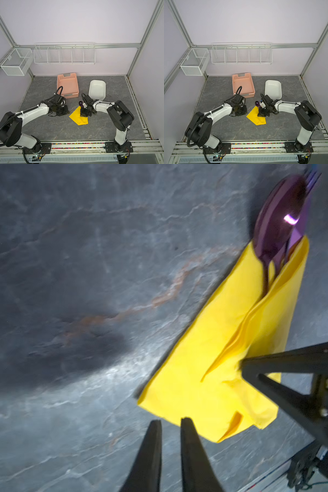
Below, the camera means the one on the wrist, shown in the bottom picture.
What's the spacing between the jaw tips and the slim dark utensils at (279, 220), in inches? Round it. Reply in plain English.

The slim dark utensils at (279, 220) is 6 inches away.

